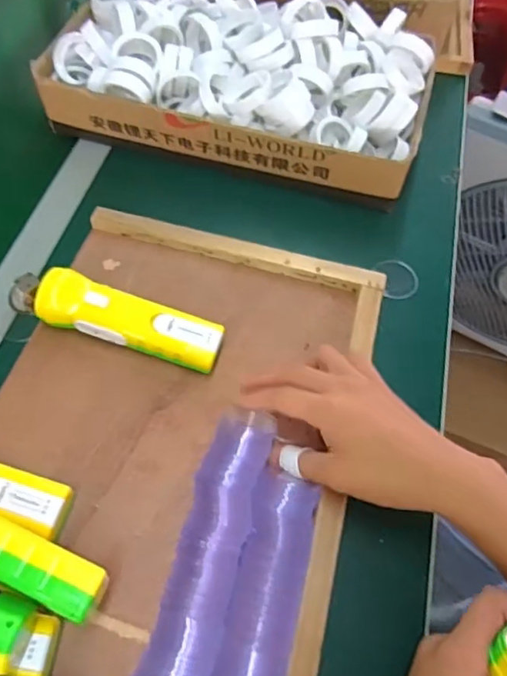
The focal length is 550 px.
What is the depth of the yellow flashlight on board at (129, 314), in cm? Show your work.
Endpoints: (14, 281), (217, 358)
Actual size ~ 19.3 cm
Apparent size = sqrt((217 - 14)**2 + (358 - 281)**2) = 217 px
Distance from the camera = focal length * actual size / apparent size = 550 * 19.3 / 217 = 48.9 cm
